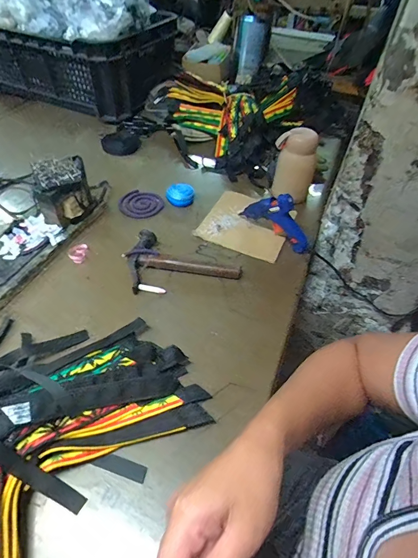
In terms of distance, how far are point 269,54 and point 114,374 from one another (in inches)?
49.10

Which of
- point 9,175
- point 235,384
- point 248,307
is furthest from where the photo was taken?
point 9,175

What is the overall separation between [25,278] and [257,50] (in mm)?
1068

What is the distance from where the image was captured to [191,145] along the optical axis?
889 millimetres

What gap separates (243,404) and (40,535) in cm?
24.7

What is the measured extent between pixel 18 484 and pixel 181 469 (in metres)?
0.16

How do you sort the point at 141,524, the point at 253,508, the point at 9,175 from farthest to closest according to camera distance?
the point at 9,175 > the point at 141,524 > the point at 253,508

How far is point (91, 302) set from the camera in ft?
1.71

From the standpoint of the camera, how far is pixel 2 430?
339 millimetres

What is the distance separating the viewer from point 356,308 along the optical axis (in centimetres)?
67.3

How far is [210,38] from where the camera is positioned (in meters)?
1.27

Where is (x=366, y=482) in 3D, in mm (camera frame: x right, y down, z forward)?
(118, 153, 255)

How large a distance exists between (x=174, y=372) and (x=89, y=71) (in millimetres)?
832

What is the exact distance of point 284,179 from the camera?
0.73m

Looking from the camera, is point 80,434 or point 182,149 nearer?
point 80,434

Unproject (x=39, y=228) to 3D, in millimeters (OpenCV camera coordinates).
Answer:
(-295, -87, 588)

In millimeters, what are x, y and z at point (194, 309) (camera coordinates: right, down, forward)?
(-23, 48, 525)

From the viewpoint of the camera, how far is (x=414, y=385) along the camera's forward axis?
0.28m

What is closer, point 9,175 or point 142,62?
point 9,175

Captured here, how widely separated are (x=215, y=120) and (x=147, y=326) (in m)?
0.62

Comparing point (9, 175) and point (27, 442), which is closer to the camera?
point (27, 442)

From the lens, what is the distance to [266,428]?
0.26 m

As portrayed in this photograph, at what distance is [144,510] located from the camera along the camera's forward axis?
0.35 meters
